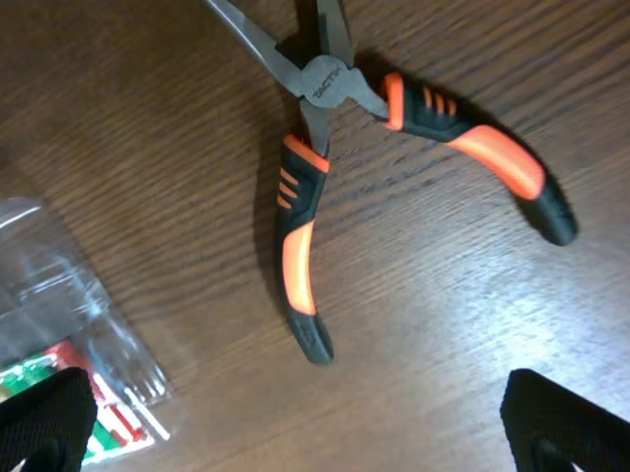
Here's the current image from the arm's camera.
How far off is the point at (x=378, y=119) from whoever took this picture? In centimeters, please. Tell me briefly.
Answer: The camera is separated from the point at (x=378, y=119) by 14.3 cm.
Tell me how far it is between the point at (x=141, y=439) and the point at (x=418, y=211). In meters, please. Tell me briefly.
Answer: Taking depth into account, the point at (x=141, y=439) and the point at (x=418, y=211) are 0.156 m apart.
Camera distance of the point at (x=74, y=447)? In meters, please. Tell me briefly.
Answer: The point at (x=74, y=447) has a depth from the camera of 0.085 m.
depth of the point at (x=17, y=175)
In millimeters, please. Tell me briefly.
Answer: The estimated depth of the point at (x=17, y=175) from the camera is 151 mm.
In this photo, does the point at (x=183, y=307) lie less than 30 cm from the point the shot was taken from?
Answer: yes
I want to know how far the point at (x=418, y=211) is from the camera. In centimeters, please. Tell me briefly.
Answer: The camera is separated from the point at (x=418, y=211) by 16.7 cm.
